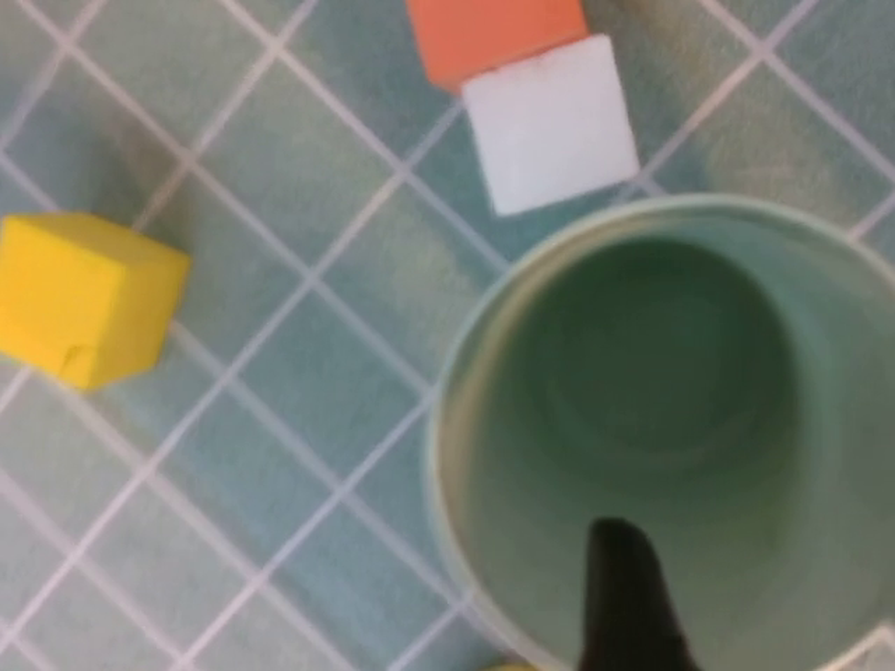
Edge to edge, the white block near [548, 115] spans 3.4 cm.
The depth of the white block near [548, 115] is 19.3 cm.
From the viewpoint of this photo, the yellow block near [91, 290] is 21.3 cm away.
